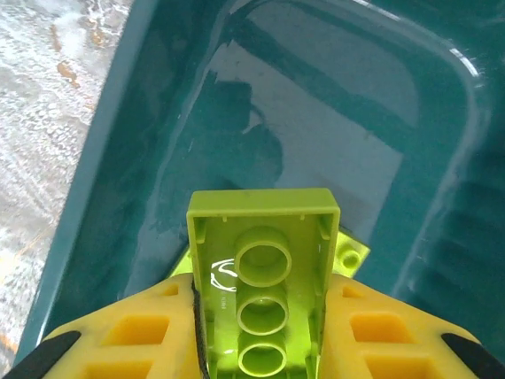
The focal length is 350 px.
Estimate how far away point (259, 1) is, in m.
0.142
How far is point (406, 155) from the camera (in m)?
0.164
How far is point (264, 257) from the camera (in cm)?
8.2
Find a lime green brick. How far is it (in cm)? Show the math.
Position in the image: (263, 290)
Endpoints: (193, 283), (328, 283)
Apparent size = 328 − 193 = 135 px
Physical size ≈ 3.1 cm
Depth = focal length × physical size ÷ apparent size = 350 × 3.1 ÷ 135 = 8.0 cm
